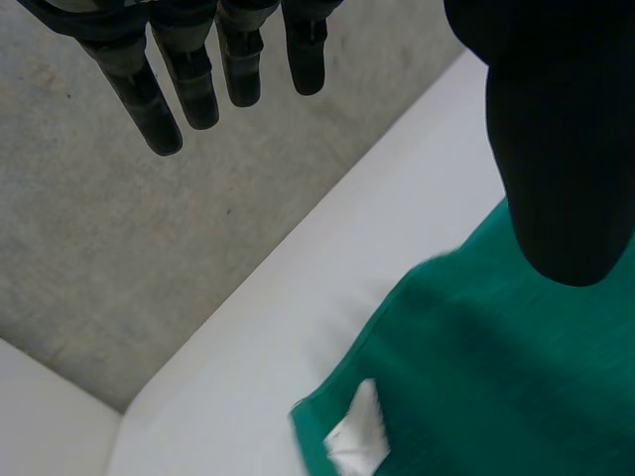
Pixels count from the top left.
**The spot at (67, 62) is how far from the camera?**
About 541 mm.

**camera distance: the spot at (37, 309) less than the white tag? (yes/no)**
No

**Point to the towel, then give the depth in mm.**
(497, 377), 196 mm

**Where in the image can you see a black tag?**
No black tag in view, so I can't say.

